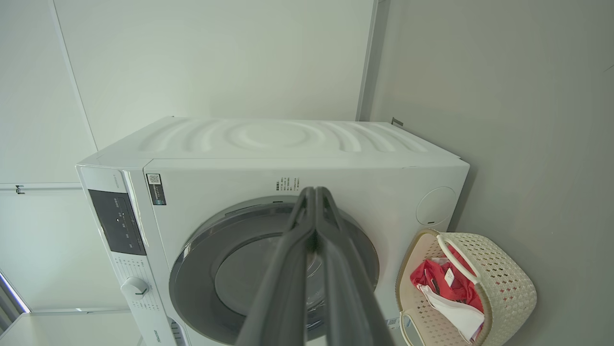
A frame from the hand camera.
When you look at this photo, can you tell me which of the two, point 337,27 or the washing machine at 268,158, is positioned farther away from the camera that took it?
point 337,27
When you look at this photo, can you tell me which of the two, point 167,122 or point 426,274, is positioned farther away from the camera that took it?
point 167,122
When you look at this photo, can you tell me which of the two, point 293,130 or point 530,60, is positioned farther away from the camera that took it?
point 293,130
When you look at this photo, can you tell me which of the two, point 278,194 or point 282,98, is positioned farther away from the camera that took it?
point 282,98
